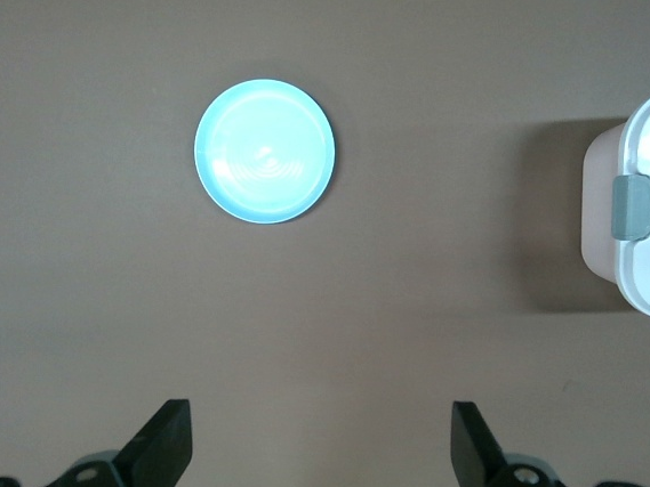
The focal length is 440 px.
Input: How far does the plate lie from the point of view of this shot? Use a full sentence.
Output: The plate sits 23.2 inches from the camera.
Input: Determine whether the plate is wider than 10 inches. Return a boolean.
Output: false
